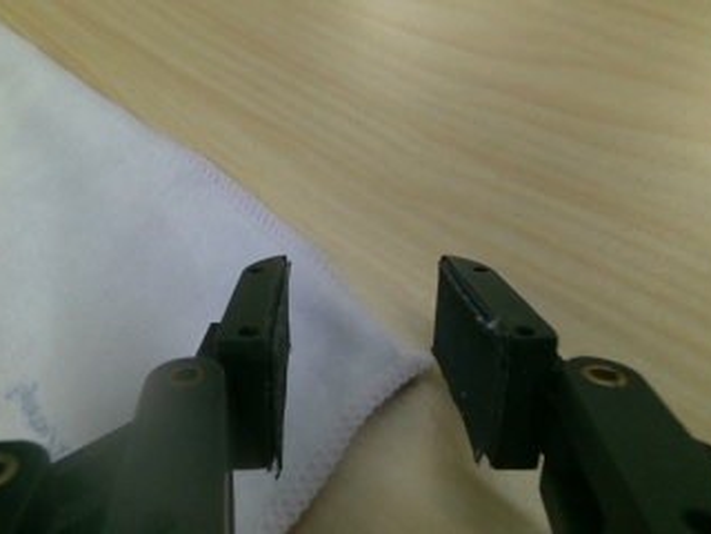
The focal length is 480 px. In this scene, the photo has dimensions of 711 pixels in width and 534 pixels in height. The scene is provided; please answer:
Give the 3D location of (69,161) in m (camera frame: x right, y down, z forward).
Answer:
(-0.098, -0.036, 0.158)

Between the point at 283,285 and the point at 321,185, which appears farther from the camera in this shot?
the point at 321,185

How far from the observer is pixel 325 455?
0.303ft

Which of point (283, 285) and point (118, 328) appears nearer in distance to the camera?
point (283, 285)

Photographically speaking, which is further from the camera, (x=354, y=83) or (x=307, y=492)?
(x=354, y=83)

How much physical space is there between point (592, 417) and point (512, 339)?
0.014 m

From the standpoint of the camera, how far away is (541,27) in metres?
0.177

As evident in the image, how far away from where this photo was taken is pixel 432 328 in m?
0.119

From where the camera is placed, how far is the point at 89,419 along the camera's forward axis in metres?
0.105

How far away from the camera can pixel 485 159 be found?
0.151 m

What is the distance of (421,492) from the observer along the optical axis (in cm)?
11.1

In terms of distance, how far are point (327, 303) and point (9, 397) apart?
80 mm

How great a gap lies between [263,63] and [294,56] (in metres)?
0.012

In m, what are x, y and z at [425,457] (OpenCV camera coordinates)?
(0.016, 0.044, 0.114)

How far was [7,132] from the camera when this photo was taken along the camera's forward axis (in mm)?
167

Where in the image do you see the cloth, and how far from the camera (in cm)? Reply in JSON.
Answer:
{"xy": [41, 243], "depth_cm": 13.9}

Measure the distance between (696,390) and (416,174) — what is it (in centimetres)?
8.9

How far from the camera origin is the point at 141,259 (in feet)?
0.426
